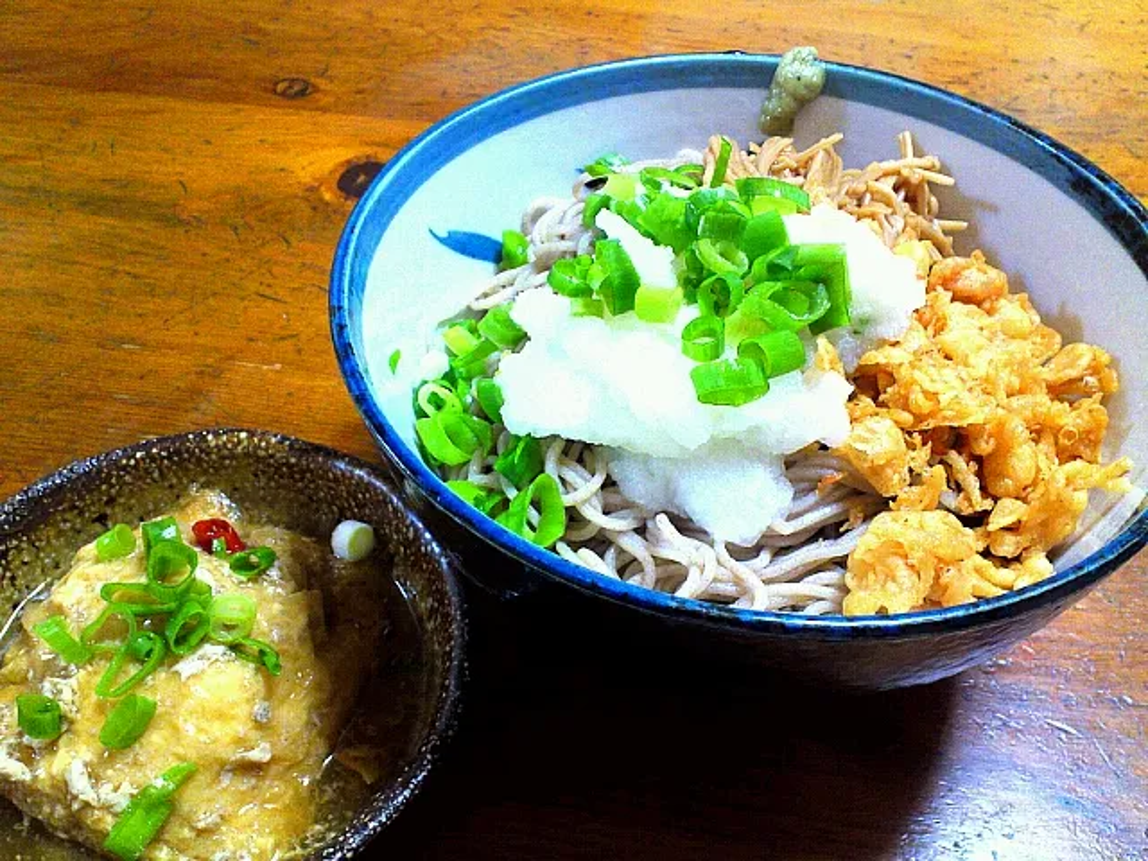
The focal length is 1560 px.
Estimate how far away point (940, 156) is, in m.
0.42
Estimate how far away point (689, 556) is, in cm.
36.5
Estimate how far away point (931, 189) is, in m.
0.43
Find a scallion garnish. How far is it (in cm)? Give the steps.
Pixel: (729, 382)
Opposite edges: (691, 379), (768, 382)
Size in the image = sqrt((768 - 691)^2 + (382 - 379)^2) = 77 px
True size: about 1.7 cm
Depth = focal length * true size / size in the image = 1560 * 1.7 / 77 = 34.4 cm
